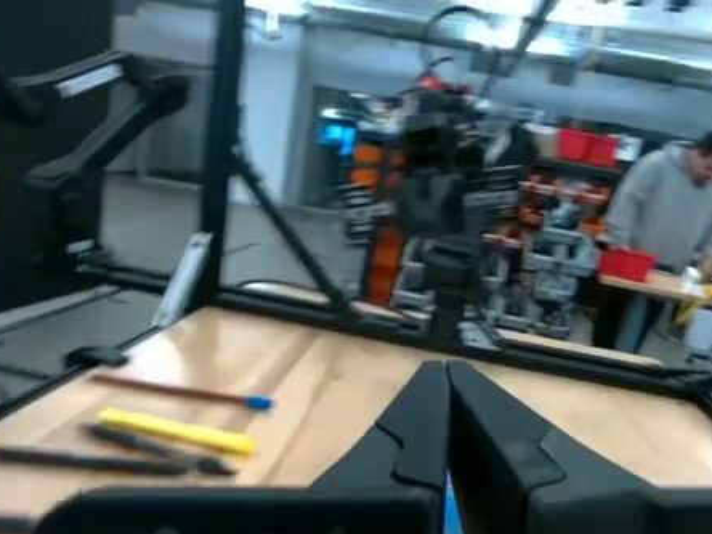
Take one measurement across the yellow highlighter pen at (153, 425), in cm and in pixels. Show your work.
Actual size ≈ 13.9 cm
Opposite edges: (98, 414), (253, 447)
Apparent size = sqrt((253 - 98)^2 + (447 - 414)^2) = 158 px
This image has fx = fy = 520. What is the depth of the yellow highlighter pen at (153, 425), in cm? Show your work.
Depth = focal length * actual size / apparent size = 520 * 13.9 / 158 = 45.7 cm
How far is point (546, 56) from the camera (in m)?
4.699
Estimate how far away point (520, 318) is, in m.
2.392
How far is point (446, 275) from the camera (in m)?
0.739
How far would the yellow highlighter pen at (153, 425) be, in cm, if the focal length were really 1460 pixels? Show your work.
Depth = focal length * actual size / apparent size = 1460 * 13.9 / 158 = 128.4 cm
